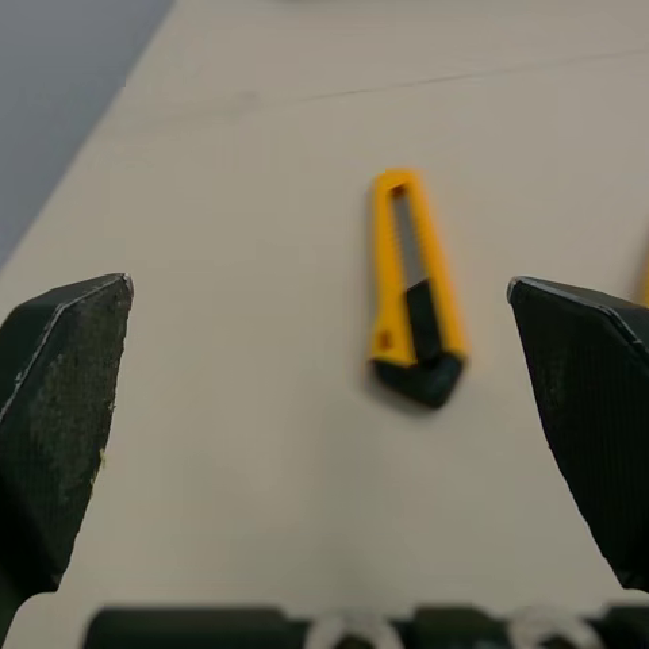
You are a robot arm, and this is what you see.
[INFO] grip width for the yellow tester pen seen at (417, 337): 1.2 in
